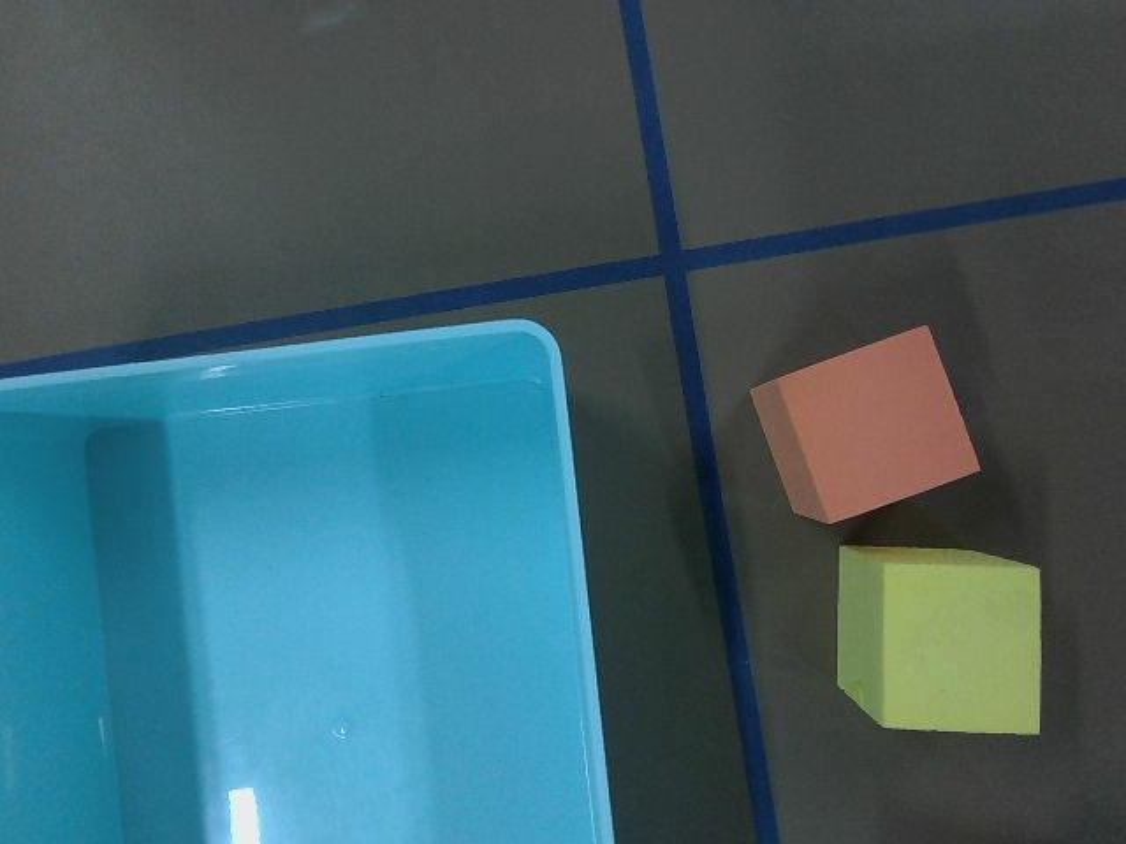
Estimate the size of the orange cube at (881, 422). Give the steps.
Physical span ≈ 7.8 cm
Endpoints: (775, 462), (953, 396)
Span in the image = √((953 - 775)² + (462 - 396)²) = 190 px
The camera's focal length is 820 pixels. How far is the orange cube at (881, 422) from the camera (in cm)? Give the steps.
Depth = focal length · physical span / span in the image = 820 · 7.8 / 190 = 33.7 cm
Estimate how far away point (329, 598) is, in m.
0.383
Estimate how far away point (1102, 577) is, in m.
0.370
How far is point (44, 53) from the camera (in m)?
0.394
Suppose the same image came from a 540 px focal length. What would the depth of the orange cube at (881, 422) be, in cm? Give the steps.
Depth = focal length · physical span / span in the image = 540 · 7.8 / 190 = 22.2 cm
